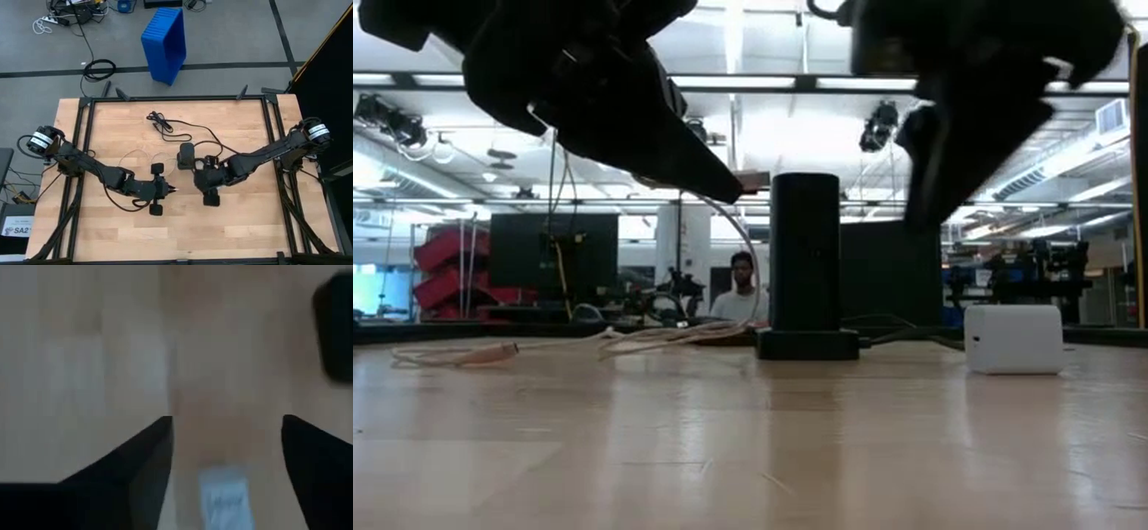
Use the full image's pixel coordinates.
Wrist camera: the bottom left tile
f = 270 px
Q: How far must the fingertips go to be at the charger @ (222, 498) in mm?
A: 63 mm
